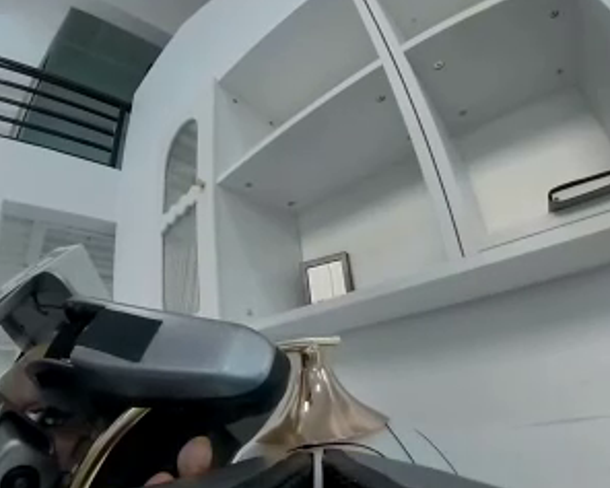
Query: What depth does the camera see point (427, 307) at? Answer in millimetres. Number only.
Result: 493
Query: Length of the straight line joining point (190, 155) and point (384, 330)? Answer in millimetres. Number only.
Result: 610
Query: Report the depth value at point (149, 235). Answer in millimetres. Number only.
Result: 1566
